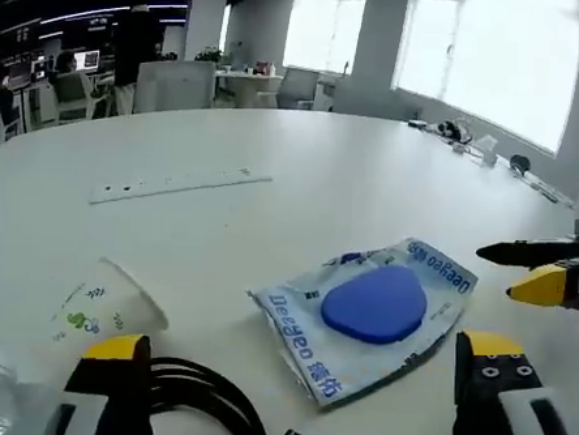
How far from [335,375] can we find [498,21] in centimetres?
269.9

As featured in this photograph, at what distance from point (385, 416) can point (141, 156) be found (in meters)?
0.54

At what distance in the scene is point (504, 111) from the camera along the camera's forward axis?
1583 mm

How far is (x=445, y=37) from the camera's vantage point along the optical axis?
183.8 centimetres

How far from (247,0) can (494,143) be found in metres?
6.28

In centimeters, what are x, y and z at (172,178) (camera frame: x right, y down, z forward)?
(-18.4, -6.1, 40.4)

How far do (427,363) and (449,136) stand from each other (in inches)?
59.73

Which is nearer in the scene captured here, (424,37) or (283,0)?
(424,37)

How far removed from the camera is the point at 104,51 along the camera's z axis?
7.619 ft

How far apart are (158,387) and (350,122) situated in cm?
104.4

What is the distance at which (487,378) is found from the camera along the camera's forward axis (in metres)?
0.06

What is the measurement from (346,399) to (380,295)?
0.10 metres

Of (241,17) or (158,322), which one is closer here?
(158,322)

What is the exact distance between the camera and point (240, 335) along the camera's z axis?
197 mm

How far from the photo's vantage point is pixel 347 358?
181 millimetres

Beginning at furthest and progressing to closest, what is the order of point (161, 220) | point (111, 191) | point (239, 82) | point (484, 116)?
point (239, 82) > point (484, 116) > point (111, 191) > point (161, 220)

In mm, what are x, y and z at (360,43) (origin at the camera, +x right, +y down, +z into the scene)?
(803, -2023, 2669)

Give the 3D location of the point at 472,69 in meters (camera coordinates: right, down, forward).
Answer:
(1.554, -1.273, 1.720)

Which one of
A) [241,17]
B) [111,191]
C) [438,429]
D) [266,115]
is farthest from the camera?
[241,17]

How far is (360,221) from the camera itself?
368mm

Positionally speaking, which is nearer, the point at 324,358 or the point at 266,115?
the point at 324,358

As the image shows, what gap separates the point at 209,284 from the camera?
23.8 cm

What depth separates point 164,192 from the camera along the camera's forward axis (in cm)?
36.5
